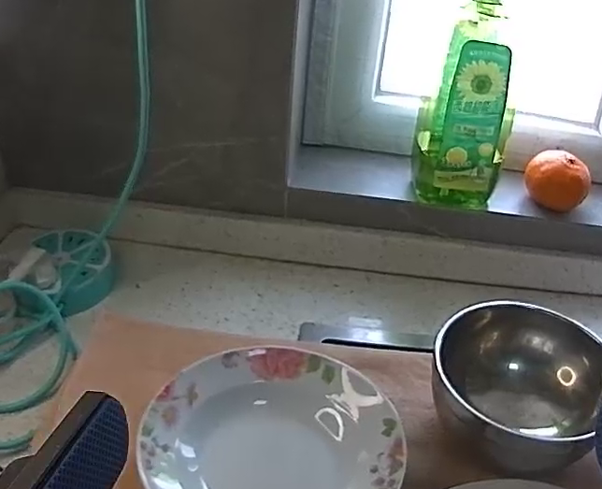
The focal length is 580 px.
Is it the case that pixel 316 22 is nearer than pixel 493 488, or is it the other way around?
pixel 493 488

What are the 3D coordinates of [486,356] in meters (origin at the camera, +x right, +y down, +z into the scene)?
(0.140, 0.087, 0.417)

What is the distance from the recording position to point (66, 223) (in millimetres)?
645

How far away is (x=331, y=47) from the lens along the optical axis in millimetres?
625

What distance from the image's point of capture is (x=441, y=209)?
0.591 metres

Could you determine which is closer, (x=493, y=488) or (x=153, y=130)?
(x=493, y=488)

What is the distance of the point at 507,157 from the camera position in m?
0.663

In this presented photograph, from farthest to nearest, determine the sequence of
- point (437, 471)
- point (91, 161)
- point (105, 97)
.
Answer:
point (91, 161), point (105, 97), point (437, 471)

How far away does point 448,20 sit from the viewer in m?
0.612

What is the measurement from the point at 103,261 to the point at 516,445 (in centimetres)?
43.1

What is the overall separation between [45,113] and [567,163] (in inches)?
22.75

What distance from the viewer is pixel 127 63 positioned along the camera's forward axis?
0.545 metres

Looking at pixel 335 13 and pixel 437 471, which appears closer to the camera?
pixel 437 471

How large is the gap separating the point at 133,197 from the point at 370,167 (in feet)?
0.895

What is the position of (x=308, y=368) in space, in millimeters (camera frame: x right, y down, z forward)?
(4, 93, 425)

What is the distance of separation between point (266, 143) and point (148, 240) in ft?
0.606

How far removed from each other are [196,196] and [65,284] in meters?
0.175

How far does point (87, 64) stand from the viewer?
55.1cm

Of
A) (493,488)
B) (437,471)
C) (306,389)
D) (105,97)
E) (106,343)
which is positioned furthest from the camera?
(105,97)

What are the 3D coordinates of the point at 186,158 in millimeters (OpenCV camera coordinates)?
(-122, -90, 597)

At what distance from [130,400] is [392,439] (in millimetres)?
197

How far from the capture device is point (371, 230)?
61.1 cm

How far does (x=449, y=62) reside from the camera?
0.502m
